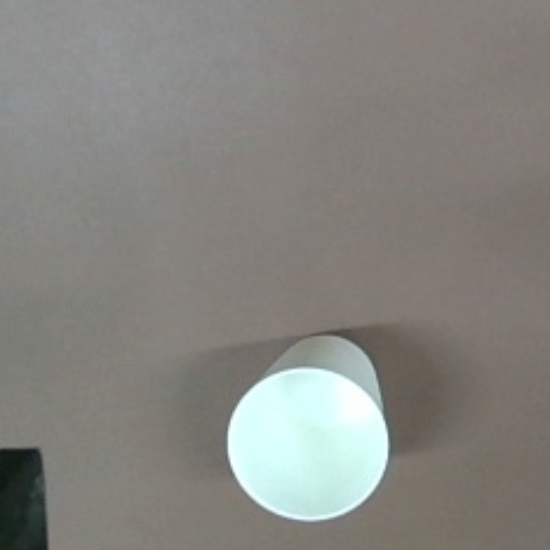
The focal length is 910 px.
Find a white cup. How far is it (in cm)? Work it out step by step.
Location: (306, 436)
Edges: (260, 378), (372, 489)
Span in pixels = √((372 − 260)² + (489 − 378)²) = 158 px
Physical span ≈ 7.5 cm
Distance from the camera = focal length × physical span / span in pixels = 910 × 7.5 / 158 = 43.2 cm
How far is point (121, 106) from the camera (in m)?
0.497
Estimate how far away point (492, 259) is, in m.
0.503
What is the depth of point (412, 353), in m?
0.512
